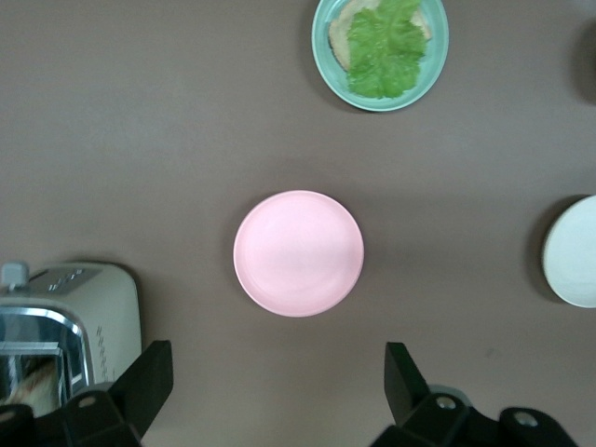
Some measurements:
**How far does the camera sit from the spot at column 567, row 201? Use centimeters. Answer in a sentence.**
The camera sees the spot at column 567, row 201 at a depth of 60.6 centimetres.

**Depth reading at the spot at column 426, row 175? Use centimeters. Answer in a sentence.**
The depth of the spot at column 426, row 175 is 57.5 centimetres.

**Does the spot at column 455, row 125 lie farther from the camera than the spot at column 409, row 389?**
Yes

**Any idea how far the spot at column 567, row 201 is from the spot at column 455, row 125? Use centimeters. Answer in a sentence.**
Between the spot at column 567, row 201 and the spot at column 455, row 125, the distance is 24.2 centimetres.

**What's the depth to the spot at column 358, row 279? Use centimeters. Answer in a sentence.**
The z-distance from the camera to the spot at column 358, row 279 is 59.4 centimetres.

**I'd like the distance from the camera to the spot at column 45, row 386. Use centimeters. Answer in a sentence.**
The distance between the lens and the spot at column 45, row 386 is 39.4 centimetres.

